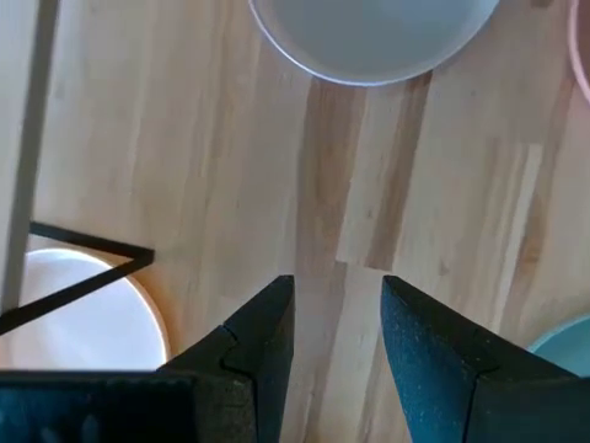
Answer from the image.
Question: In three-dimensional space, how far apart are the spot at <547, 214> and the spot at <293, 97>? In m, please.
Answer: 0.208 m

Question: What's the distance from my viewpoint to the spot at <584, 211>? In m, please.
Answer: 0.279 m

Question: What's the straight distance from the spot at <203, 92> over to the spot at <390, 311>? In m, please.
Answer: 0.275 m

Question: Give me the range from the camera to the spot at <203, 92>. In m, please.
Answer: 0.321 m

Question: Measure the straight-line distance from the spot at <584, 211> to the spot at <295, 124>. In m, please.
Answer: 0.221 m

